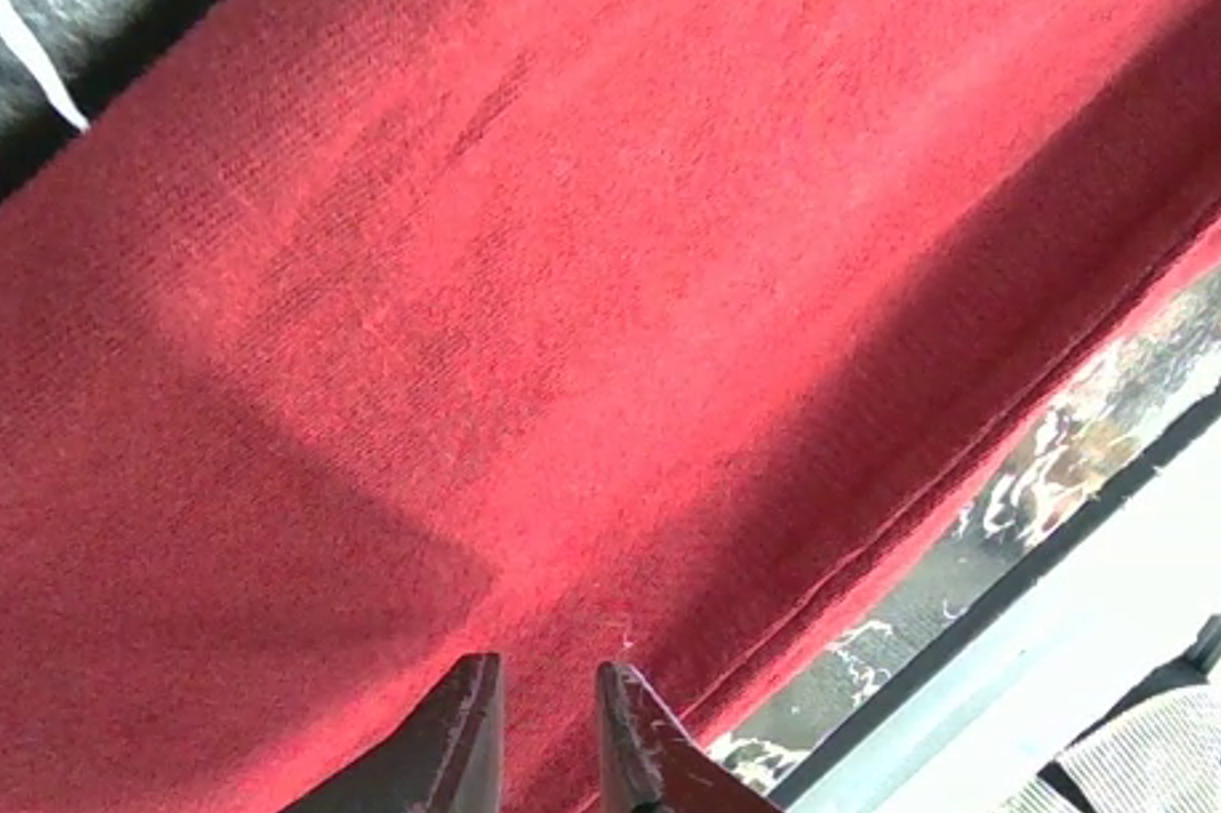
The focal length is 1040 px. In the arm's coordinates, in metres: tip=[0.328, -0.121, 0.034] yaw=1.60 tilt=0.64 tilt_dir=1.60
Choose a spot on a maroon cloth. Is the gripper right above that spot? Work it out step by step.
Maroon cloth: pixel (505, 305)
Spot straight below the gripper: (479, 608)
Offset right in the image: about 0.005 m
Offset up in the image: about 0.056 m
Image right, in the arm's axes = (cos(yaw), sin(yaw)) = (cos(1.60), sin(1.60)) = (-0.029, 1.000)
Image up, in the arm's axes = (-sin(yaw), cos(yaw)) = (-1.000, -0.029)
Move = offset right * image right + offset up * image up = 0.005 * (-0.029, 1.000) + 0.056 * (-1.000, -0.029) = (-0.056, 0.003) m
New position = tip + move = (0.328, -0.121) + (-0.056, 0.003) = (0.272, -0.118) m
Distance to move = sqrt((-0.056)^2 + 0.003^2) = 0.056 m
Lined up (within 0.02 m)? 0.056 >= 0.02, so no
